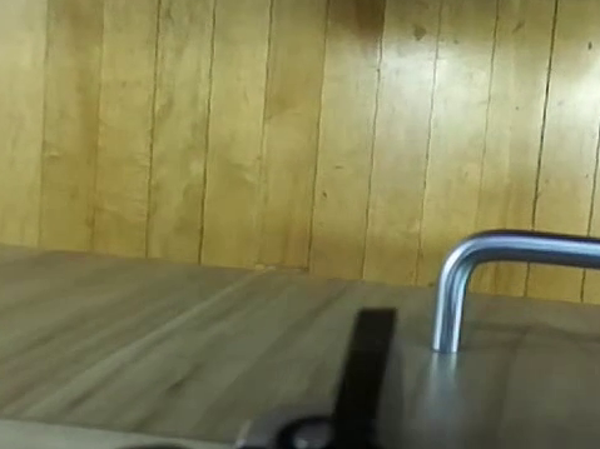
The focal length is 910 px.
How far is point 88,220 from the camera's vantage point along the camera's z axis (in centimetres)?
102.3

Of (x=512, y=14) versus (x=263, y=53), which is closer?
(x=512, y=14)

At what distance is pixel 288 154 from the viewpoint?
96.9 cm

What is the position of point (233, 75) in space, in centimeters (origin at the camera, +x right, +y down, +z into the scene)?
(-6.5, -15.3, 97.4)

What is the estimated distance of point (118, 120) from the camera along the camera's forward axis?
1.006m

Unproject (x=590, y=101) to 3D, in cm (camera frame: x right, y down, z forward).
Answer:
(29.3, -12.6, 89.7)

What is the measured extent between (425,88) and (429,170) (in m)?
0.085

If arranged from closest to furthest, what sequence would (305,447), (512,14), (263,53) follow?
(305,447)
(512,14)
(263,53)

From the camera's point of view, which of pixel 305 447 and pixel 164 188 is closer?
pixel 305 447

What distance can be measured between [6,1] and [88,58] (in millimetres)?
101

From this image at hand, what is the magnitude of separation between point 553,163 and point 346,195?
0.712 ft

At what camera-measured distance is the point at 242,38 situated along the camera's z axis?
38.12 inches

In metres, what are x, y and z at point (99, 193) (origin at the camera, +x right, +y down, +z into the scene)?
(-0.204, -0.033, 1.018)

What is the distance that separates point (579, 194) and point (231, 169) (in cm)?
36.3

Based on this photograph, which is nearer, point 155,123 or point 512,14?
point 512,14

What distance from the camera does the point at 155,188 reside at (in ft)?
3.293

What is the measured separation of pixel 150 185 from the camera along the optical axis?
1005 mm

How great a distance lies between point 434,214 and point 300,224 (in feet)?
0.462

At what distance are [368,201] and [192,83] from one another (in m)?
0.219

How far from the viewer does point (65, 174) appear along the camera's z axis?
1024mm

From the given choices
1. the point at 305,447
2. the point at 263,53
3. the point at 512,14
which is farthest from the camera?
the point at 263,53

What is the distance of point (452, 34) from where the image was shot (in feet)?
3.022

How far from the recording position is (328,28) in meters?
0.948
